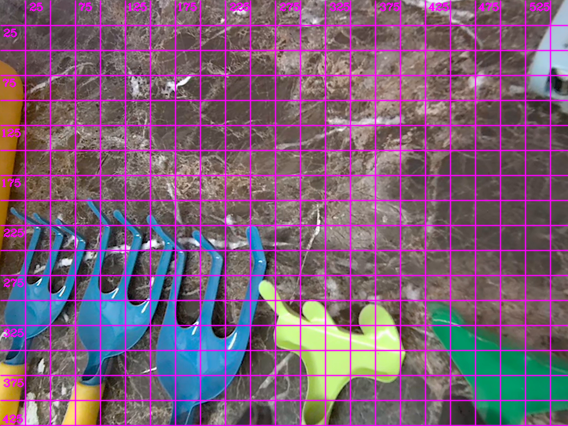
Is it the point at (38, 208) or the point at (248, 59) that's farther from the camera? The point at (38, 208)
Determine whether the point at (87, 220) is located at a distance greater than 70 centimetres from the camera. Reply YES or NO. NO
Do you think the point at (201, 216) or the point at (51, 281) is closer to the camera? The point at (201, 216)
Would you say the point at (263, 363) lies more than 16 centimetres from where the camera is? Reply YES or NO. YES
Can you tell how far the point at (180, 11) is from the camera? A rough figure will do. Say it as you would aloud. Thirty-two centimetres
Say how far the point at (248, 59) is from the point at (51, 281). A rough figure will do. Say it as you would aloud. Twenty-three centimetres
